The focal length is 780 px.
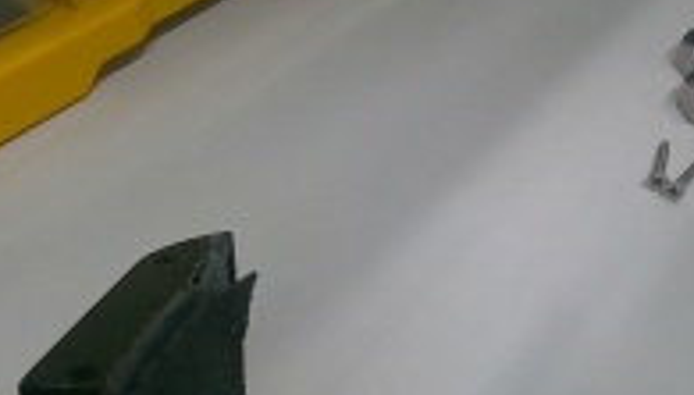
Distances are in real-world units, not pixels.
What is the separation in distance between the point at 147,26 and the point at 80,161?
2.28 inches

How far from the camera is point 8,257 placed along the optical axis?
23.1cm

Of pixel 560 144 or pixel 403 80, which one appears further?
pixel 403 80

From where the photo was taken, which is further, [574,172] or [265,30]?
[265,30]

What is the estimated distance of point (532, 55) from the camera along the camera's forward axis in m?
0.295

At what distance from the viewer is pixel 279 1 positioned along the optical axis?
317 mm

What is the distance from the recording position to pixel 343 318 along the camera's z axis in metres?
0.214

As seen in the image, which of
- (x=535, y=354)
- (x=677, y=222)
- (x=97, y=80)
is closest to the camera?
(x=535, y=354)

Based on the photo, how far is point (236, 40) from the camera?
300 millimetres

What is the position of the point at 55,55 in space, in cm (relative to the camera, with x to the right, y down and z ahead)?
(-9.2, -4.5, 25.9)

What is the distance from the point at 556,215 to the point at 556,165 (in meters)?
0.022

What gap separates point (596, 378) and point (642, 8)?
0.183 m

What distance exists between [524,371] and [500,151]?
0.281 feet

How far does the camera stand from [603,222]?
0.236m

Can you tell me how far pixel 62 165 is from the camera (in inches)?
10.10

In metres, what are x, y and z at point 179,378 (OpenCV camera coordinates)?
(-0.017, 0.018, 0.079)

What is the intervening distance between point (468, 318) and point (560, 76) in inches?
4.61

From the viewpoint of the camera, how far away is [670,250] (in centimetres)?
22.8

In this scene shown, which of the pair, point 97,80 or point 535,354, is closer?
point 535,354

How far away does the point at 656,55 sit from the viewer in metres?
0.295

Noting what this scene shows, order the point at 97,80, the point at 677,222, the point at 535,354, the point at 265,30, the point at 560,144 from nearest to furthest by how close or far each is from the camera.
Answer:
the point at 535,354 → the point at 677,222 → the point at 560,144 → the point at 97,80 → the point at 265,30

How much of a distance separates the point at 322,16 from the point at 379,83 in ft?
0.151

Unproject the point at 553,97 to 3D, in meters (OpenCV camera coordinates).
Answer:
(0.076, -0.036, 0.277)
